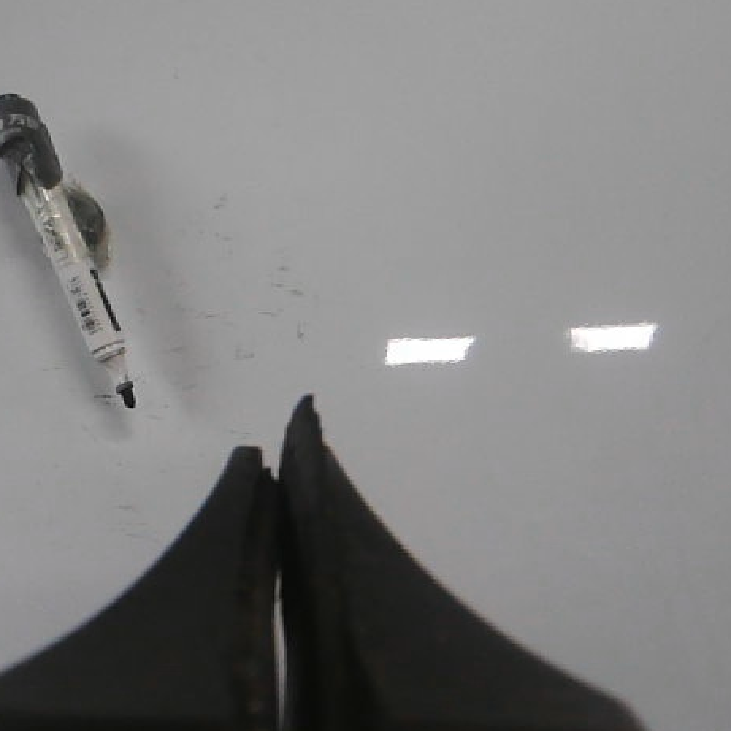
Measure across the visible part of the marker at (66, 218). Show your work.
True size ≈ 11.4 cm
Opposite edges: (9, 94), (126, 347)
Apparent size = √((126 − 9)² + (347 − 94)²) = 279 px
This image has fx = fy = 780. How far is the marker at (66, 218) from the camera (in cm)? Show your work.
Depth = focal length × true size / apparent size = 780 × 11.4 / 279 = 31.9 cm
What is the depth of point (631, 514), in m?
0.314
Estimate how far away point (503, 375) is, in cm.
32.3
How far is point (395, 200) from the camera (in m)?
0.334
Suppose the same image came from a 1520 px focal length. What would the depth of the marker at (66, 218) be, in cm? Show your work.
Depth = focal length × true size / apparent size = 1520 × 11.4 / 279 = 62.1 cm
